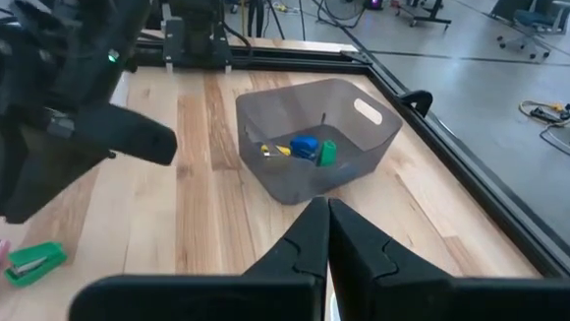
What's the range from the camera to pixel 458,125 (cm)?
248.7 centimeters.
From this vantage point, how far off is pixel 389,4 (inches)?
192.9 inches.
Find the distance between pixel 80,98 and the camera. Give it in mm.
227 millimeters.
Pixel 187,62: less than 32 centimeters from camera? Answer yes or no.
No.
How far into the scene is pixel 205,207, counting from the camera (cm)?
36.8 centimeters.
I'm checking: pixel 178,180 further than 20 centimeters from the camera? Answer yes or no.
Yes.
